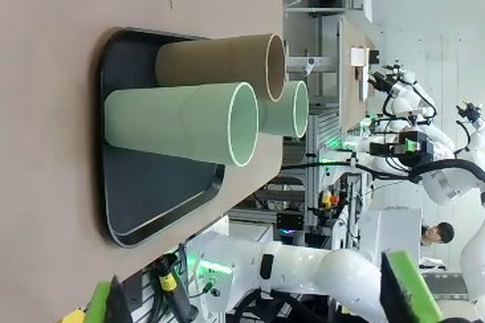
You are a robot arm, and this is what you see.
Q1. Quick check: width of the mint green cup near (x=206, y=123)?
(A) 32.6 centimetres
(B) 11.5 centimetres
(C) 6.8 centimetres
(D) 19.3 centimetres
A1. (C)

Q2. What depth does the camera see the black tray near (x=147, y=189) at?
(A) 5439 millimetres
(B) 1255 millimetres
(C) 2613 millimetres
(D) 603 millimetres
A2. (D)

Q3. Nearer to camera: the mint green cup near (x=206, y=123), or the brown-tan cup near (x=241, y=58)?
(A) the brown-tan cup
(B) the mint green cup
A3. (B)

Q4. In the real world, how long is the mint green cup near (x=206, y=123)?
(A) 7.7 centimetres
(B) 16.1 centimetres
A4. (B)

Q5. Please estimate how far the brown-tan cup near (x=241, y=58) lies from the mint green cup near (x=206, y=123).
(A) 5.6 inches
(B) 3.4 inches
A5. (A)

